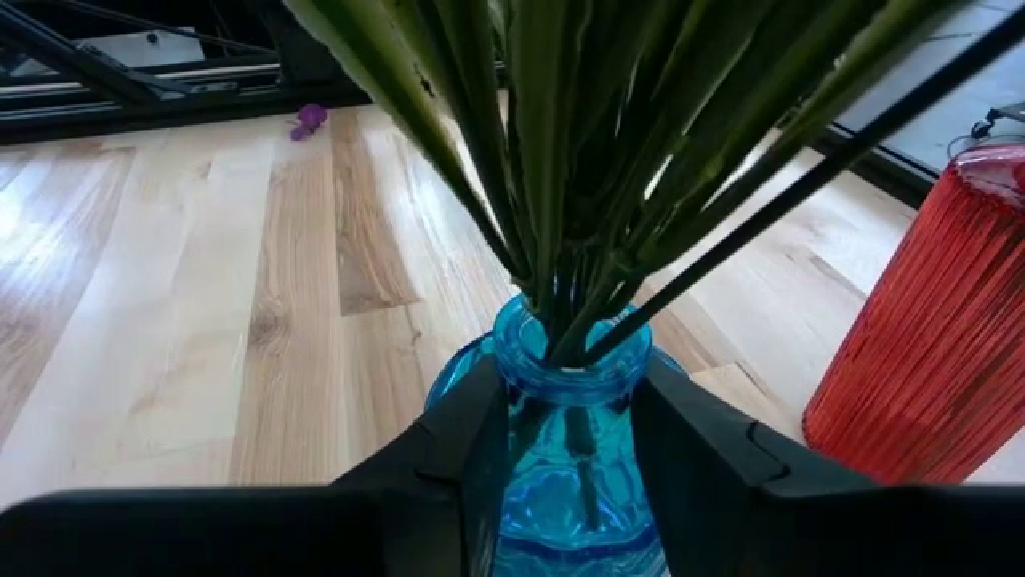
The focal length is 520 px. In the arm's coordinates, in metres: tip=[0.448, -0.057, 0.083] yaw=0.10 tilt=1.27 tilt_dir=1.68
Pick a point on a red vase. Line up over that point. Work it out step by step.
Red vase: pixel (929, 322)
Spot straight below the gripper: (557, 575)
Offset right in the picture ≈ 0.106 m
Offset up in the picture ≈ 0.036 m
Picture right, in the arm's axes = (cos(yaw), sin(yaw)) = (cos(0.10), sin(0.10)) = (0.995, 0.100)
Picture up, in the arm's axes = (-sin(yaw), cos(yaw)) = (-0.100, 0.995)
Move = offset right · picture right + offset up · picture up = 0.106 · (0.995, 0.100) + 0.036 · (-0.100, 0.995) = (0.102, 0.046) m
Target = tip + move = (0.448, -0.057) + (0.102, 0.046) = (0.550, -0.011) m
Length of the move = √(0.102² + 0.046²) = 0.112 m
Lined up before the move (within 0.02 m)? 0.112 ≥ 0.02, so no
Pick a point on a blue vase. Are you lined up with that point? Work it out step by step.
Blue vase: pixel (564, 433)
Spot straight below the gripper: (557, 575)
Offset right in the picture ≈ -0.002 m
Offset up in the picture ≈ -0.015 m, ignoring height (the point only appears above the landing spot because of the viewpoint)
Picture right, in the arm's axes = (cos(yaw), sin(yaw)) = (cos(0.10), sin(0.10)) = (0.995, 0.100)
Picture up, in the arm's axes = (-sin(yaw), cos(yaw)) = (-0.100, 0.995)
Move = offset right · picture right + offset up · picture up = -0.002 · (0.995, 0.100) + (-0.015) · (-0.100, 0.995) = (0.000, -0.015) m
Target = tip + move = (0.448, -0.057) + (0.000, -0.015) = (0.448, -0.072) m
Length of the move = √(0.000² + (-0.015)²) = 0.015 m
Lined up (within 0.02 m)? 0.015 < 0.02, so yes
